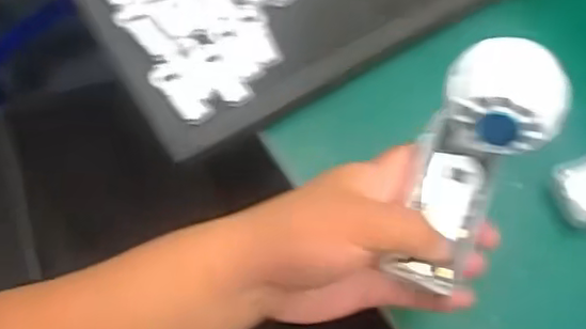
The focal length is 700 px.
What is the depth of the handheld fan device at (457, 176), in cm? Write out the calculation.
Edge pixels: (542, 44), (391, 272)
Actual span ~ 15.8 cm
Span in pixels = sqrt((542 - 391)**2 + (272 - 44)**2) = 273 px
Depth = focal length * actual span / span in pixels = 700 * 15.8 / 273 = 40.5 cm
